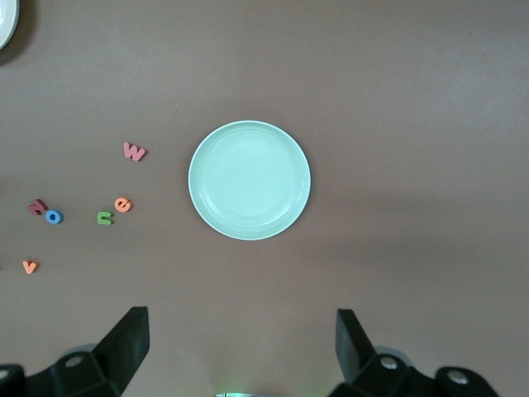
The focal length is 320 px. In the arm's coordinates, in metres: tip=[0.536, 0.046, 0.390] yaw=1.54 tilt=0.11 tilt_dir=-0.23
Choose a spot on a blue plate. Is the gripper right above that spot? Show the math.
Blue plate: pixel (249, 169)
Spot straight below the gripper: (262, 184)
Gap right in the picture ≈ -0.023 m
Gap up in the picture ≈ 0.027 m
Picture right, in the arm's axes = (cos(yaw), sin(yaw)) = (cos(1.54), sin(1.54)) = (0.031, 1.000)
Picture up, in the arm's axes = (-sin(yaw), cos(yaw)) = (-1.000, 0.031)
Move = gap right · picture right + gap up · picture up = -0.023 · (0.031, 1.000) + 0.027 · (-1.000, 0.031) = (-0.028, -0.022) m
Target = tip + move = (0.536, 0.046) + (-0.028, -0.022) = (0.508, 0.024) m
Distance to move = √((-0.028)² + (-0.022)²) = 0.036 m
Lined up (within 0.02 m)? 0.036 ≥ 0.02, so no
